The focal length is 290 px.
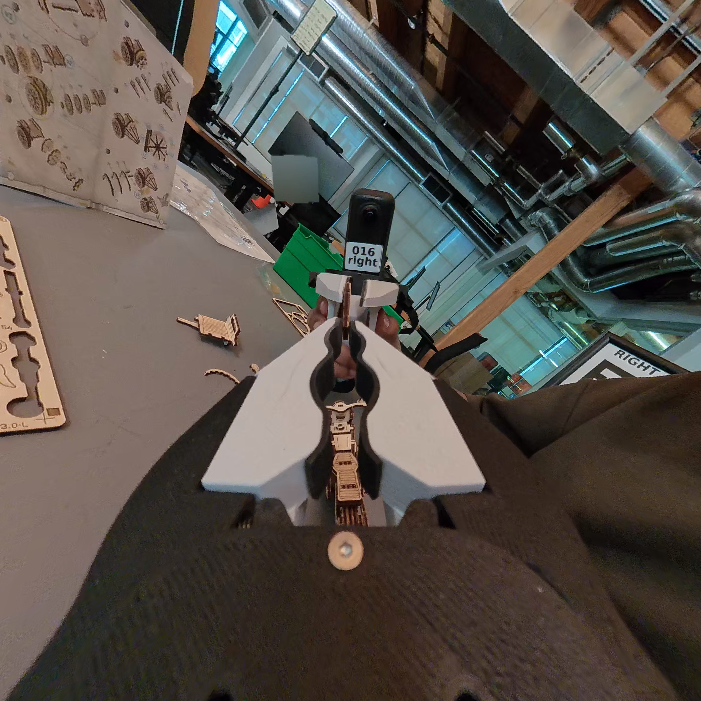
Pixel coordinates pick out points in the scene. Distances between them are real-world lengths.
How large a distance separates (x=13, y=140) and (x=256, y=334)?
220 millimetres

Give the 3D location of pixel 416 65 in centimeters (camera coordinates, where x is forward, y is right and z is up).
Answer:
(435.4, 97.0, 422.4)

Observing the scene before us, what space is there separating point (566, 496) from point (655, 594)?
3.09 inches

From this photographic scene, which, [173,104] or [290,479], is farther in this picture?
[173,104]

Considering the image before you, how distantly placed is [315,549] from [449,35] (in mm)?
4919

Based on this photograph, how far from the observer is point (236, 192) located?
290.0cm

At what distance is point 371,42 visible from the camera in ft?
13.300

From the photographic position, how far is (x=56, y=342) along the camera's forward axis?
0.160 meters

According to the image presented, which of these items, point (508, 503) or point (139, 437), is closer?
point (508, 503)

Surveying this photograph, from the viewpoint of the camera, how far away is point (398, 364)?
10.1 cm

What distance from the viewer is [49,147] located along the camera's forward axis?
223 mm

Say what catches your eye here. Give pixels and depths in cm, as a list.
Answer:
- flat wooden sheet (22, 341): 14.7 cm
- grey tabletop (114, 303): 21.1 cm

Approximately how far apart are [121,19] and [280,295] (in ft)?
1.063

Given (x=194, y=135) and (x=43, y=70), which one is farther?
(x=194, y=135)

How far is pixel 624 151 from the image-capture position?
82.64 inches

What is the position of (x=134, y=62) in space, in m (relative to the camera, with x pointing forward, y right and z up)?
(0.264, -0.194, 0.258)

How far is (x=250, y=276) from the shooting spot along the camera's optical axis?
0.458 meters

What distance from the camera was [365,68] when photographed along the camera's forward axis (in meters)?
4.671
